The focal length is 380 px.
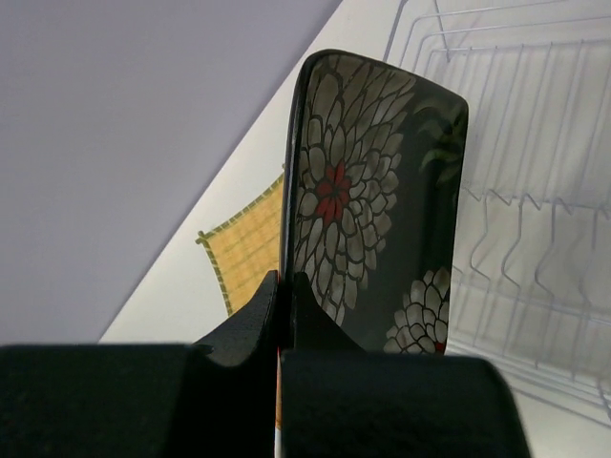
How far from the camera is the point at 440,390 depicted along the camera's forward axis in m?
0.031

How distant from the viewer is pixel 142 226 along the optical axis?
2.239 feet

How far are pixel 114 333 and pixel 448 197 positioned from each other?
0.754 metres

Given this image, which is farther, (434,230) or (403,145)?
(434,230)

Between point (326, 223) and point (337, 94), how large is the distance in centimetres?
5.0

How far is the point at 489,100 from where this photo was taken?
47.4 cm

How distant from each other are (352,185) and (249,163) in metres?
0.534

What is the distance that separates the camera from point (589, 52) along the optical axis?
16.78 inches

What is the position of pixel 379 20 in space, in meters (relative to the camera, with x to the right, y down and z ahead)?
(0.121, -0.339, 0.596)

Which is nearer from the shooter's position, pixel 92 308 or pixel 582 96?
pixel 582 96

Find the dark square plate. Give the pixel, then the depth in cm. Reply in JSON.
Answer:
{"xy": [372, 200], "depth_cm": 17.5}

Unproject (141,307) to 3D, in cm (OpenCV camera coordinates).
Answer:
(-32.0, 15.1, 73.3)

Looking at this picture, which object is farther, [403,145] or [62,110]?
[62,110]

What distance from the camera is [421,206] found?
20.6 cm

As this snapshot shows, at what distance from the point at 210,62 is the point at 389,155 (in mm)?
501

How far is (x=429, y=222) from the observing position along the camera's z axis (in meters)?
0.213

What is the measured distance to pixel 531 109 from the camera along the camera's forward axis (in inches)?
17.50

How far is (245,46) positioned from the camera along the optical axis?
23.76 inches

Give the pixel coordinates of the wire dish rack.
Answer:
(544, 191)
